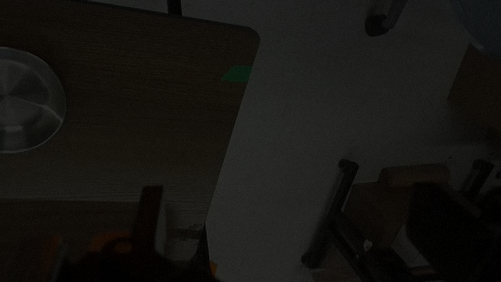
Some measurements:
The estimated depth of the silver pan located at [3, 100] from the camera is 51.1 cm.
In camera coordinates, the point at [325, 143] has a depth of 161.4 cm.
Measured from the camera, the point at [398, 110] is 165.9 cm away.
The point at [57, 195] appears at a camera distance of 59.8 cm.
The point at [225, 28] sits 57.7 cm from the camera.
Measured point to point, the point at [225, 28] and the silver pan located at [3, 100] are 28.7 cm apart.
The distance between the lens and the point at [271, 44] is 134.3 cm.
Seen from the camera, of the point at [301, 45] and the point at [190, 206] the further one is the point at [301, 45].
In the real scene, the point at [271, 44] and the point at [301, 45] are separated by 10.3 cm, point to point.
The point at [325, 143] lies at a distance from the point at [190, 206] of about 99.0 cm.
